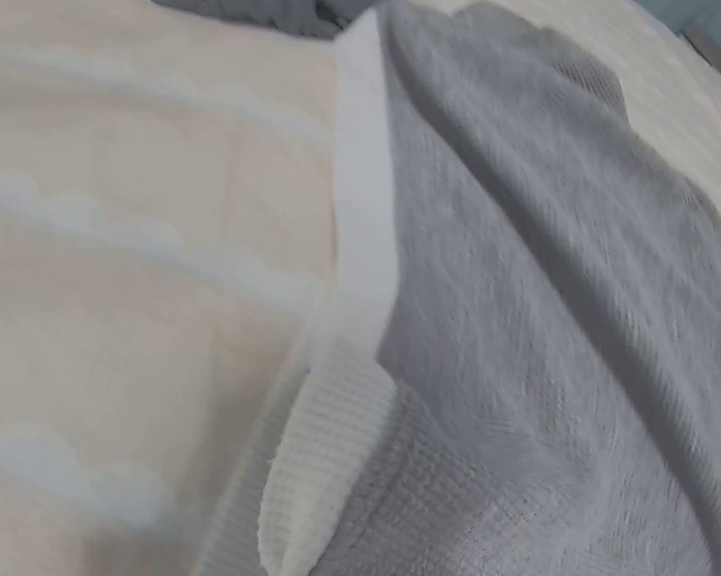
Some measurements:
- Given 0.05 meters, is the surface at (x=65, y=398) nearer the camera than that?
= No.
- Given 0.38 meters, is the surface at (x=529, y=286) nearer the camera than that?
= Yes.
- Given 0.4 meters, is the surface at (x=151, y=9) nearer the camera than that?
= Yes.
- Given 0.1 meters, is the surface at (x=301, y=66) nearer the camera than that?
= No.
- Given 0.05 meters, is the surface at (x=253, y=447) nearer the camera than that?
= No.
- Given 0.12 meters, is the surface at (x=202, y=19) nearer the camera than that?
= No.
